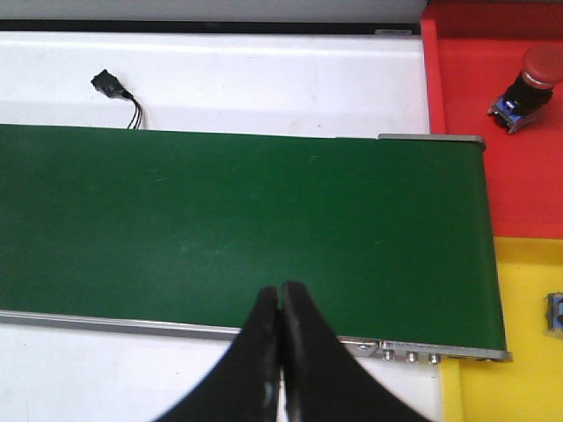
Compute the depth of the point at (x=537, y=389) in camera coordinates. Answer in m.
~0.306 m
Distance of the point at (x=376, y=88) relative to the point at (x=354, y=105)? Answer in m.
~0.031 m
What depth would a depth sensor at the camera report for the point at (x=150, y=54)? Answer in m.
~0.467 m
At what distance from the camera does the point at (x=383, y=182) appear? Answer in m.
~0.315 m
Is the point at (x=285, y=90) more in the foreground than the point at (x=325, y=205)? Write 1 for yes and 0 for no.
0
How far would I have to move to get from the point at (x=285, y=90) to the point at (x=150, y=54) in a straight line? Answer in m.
~0.155 m
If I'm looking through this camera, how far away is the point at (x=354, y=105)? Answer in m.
~0.424 m
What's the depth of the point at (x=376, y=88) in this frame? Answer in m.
~0.431 m
